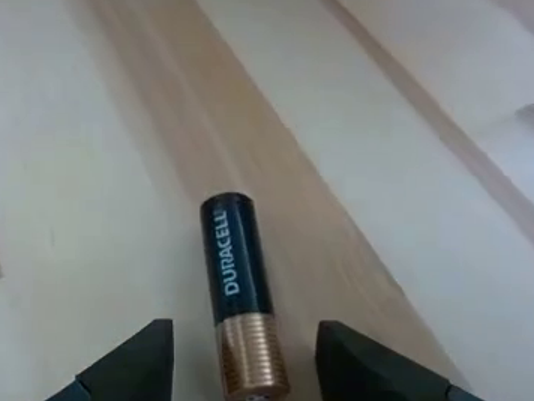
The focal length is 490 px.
distance from fingertips to the battery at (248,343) (centimetres): 1.5
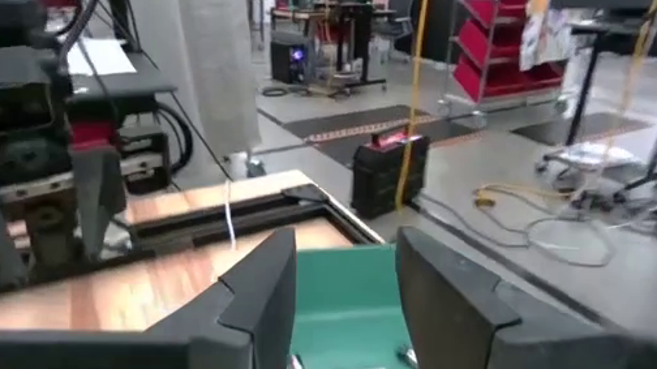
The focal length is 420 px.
distance from fingertips to the teal bin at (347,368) (centimetres): 33.5
